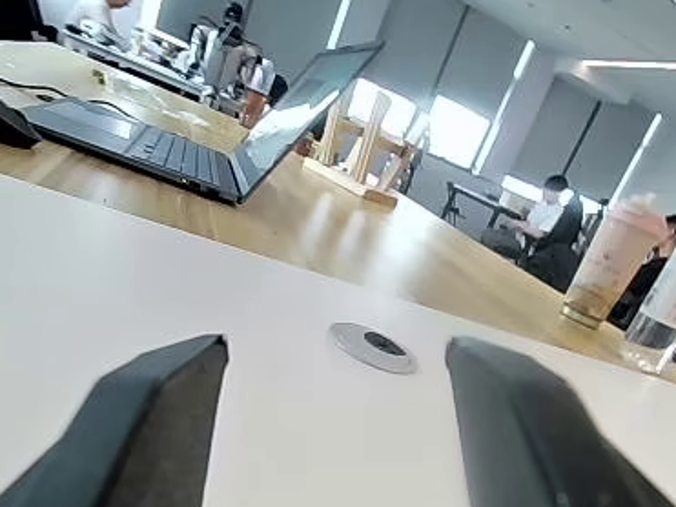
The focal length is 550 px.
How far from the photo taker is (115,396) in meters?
0.069

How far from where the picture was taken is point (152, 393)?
7.0cm

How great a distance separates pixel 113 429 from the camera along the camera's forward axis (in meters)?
0.063

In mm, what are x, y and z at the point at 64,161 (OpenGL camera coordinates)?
(-230, 76, -463)

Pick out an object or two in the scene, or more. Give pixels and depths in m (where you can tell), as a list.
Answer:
- open laptop (190, 161)
- cup (609, 263): 0.747 m
- wooden desk (434, 259)

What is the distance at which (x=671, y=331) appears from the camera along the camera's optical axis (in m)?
0.649

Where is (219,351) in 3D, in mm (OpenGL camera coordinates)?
(-21, -17, -96)

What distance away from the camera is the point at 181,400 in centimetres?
7.6

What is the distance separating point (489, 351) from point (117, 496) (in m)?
0.057

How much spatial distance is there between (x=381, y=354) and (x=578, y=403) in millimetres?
238

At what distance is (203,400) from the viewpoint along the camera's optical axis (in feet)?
0.282

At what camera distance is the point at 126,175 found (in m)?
0.496

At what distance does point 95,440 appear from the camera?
62 millimetres
